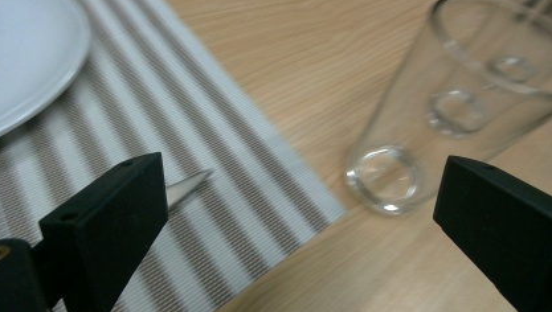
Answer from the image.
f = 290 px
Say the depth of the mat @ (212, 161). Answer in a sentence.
From the look of it, the mat @ (212, 161) is 18.9 cm from the camera.
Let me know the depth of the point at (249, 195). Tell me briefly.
The point at (249, 195) is at a depth of 17.9 cm.
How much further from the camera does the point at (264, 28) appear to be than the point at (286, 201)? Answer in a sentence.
Subtracting the depth of the point at (286, 201) from that of the point at (264, 28) gives 9.6 cm.
